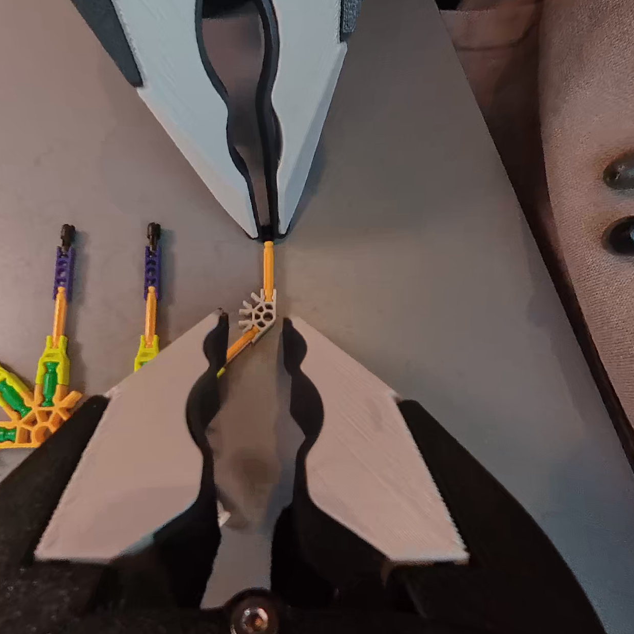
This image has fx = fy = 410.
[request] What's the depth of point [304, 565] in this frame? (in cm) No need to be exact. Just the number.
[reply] 14
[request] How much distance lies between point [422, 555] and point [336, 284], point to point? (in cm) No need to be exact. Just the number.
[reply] 12
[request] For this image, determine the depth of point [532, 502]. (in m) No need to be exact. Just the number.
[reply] 0.15
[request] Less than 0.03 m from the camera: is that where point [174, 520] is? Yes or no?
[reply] No.
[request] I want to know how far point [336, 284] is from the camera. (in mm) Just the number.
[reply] 172
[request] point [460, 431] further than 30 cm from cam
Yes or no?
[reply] No.
